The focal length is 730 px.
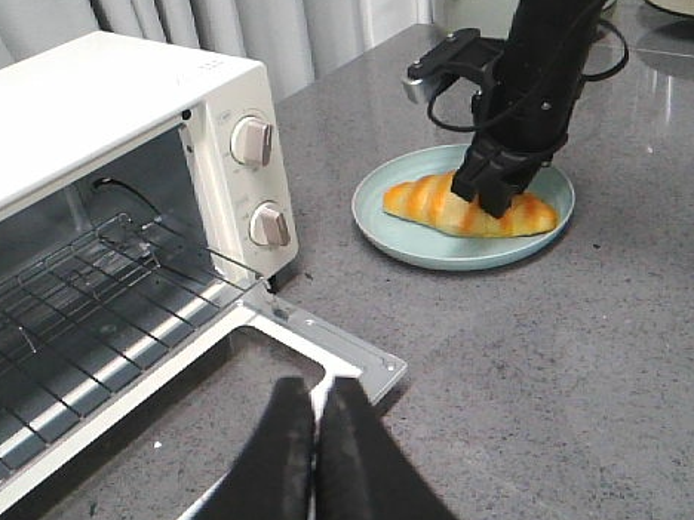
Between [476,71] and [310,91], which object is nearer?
[476,71]

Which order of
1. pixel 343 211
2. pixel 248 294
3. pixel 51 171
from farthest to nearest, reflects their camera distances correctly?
1. pixel 343 211
2. pixel 248 294
3. pixel 51 171

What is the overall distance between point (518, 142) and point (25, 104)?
0.359 m

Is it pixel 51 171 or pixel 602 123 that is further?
pixel 602 123

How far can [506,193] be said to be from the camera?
604 mm

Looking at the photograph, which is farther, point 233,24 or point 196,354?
point 233,24

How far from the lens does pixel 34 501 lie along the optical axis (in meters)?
0.478

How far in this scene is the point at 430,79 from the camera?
1.814 ft

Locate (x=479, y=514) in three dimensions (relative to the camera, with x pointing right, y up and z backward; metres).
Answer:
(0.077, -0.148, -0.441)

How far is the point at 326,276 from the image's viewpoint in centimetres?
63.7

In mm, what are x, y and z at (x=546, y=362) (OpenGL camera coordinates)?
(141, -72, -533)

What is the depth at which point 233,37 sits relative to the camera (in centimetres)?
87.9

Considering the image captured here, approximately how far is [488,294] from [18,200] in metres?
0.362

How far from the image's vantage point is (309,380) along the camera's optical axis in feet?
1.746

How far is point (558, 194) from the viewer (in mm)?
667

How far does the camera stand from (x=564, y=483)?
452 mm

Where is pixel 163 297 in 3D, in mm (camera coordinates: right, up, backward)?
(-145, -29, -575)

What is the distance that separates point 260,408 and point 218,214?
14.3 centimetres

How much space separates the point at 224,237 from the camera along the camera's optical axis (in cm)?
54.7

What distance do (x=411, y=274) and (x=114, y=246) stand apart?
0.259 metres

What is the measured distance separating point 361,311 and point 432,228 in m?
0.123

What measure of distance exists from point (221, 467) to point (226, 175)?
19.9 centimetres

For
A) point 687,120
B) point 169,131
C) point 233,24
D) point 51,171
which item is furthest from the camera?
point 233,24
